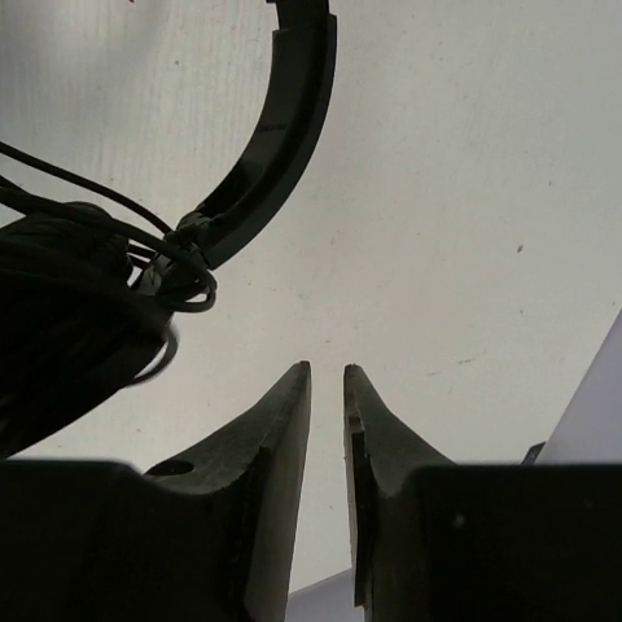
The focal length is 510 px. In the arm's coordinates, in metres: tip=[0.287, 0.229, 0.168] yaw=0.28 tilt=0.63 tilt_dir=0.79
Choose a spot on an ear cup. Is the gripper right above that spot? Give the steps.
Ear cup: pixel (26, 355)
Going straight down, the gripper lands at: (176, 208)
Offset right in the picture ≈ -0.067 m
Offset up in the picture ≈ 0.037 m (measured in the arm's xy plane; from this camera angle, the point appears below the landing spot)
Picture right, in the arm's axes = (cos(yaw), sin(yaw)) = (cos(0.28), sin(0.28)) = (0.961, 0.276)
Picture up, in the arm's axes = (-sin(yaw), cos(yaw)) = (-0.276, 0.961)
Move = offset right * picture right + offset up * picture up = -0.067 * (0.961, 0.276) + 0.037 * (-0.276, 0.961) = (-0.075, 0.017) m
Goal = tip + move = (0.287, 0.229) + (-0.075, 0.017) = (0.212, 0.246) m
Length of the move = sqrt((-0.075)^2 + 0.017^2) = 0.077 m
Lined up (within 0.02 m)? 0.077 >= 0.02, so no
